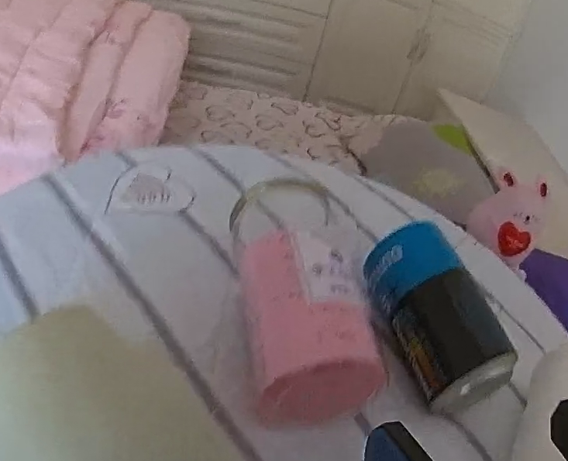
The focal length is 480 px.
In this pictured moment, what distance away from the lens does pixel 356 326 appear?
0.729ft

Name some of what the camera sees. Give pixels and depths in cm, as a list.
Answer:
- pale green cup (98, 446): 14.0 cm

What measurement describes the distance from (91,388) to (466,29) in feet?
6.700

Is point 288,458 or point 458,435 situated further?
point 458,435

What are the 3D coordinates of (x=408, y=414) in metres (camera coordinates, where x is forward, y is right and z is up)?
(0.267, 0.079, -0.105)

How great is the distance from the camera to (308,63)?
6.168ft

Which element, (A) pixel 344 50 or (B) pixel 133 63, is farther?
(A) pixel 344 50

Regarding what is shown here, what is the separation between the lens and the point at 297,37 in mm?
1811

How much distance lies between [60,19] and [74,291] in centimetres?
102.8

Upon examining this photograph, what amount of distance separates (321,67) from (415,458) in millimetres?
1940

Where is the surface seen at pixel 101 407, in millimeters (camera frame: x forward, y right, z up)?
(148, -62, -61)

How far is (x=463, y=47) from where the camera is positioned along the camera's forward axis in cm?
182.1

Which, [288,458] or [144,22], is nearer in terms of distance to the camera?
[288,458]

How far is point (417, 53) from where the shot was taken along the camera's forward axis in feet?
6.067

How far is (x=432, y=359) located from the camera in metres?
0.260

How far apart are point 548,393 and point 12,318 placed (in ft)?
1.067

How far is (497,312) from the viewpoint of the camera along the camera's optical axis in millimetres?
364

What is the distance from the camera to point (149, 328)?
254mm
